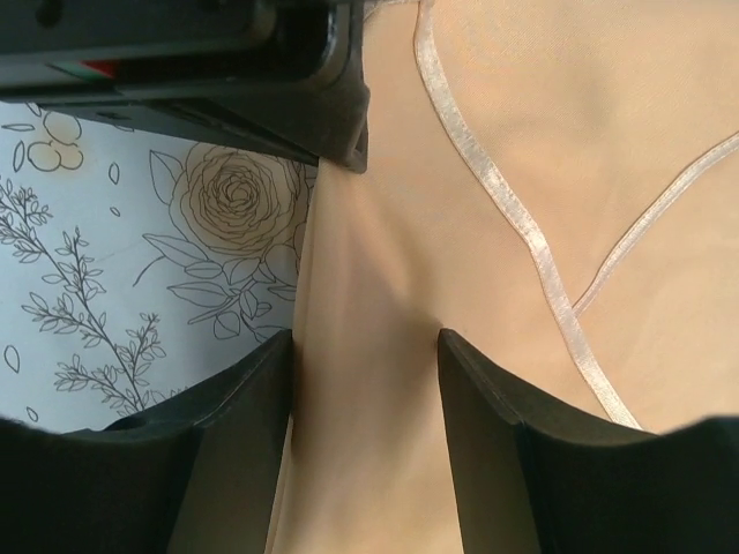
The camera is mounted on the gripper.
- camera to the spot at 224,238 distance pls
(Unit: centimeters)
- 14.3cm
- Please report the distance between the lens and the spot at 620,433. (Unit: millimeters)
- 70mm
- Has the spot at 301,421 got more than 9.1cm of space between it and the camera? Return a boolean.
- true
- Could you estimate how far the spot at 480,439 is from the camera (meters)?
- 0.090m
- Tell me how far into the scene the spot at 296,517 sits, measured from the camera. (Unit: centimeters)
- 16.2cm
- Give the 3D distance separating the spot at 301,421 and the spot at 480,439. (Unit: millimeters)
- 82mm
